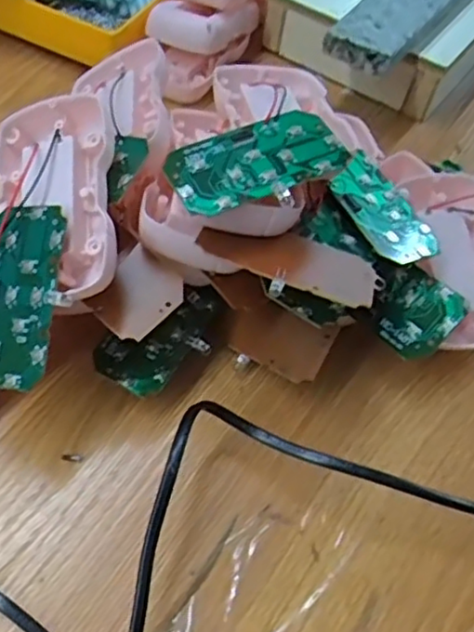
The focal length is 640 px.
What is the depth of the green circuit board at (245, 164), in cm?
26.4
